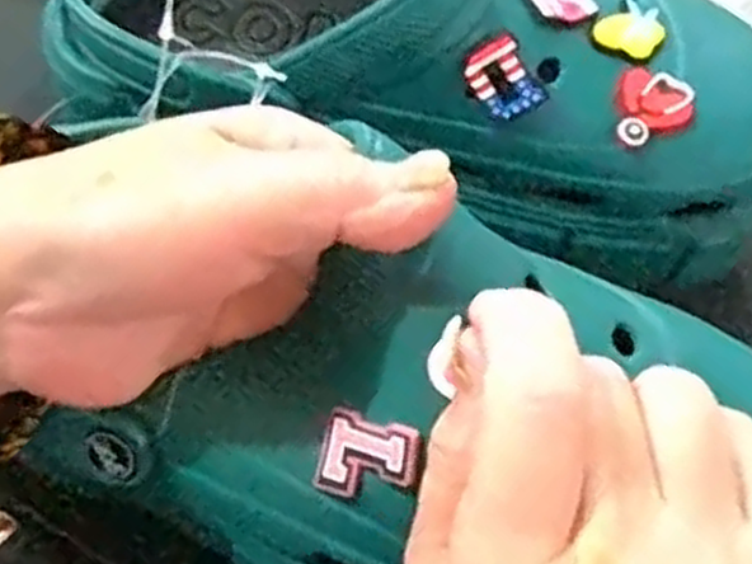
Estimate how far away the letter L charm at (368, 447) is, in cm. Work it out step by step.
Edges: (317, 453), (421, 453)
Actual size ≈ 2.5 cm
Size in the image = 421 − 317 = 104 px
Focal length ≈ 1020 px
Distance = focal length × actual size ÷ size in the image = 1020 × 2.5 ÷ 104 = 24.5 cm
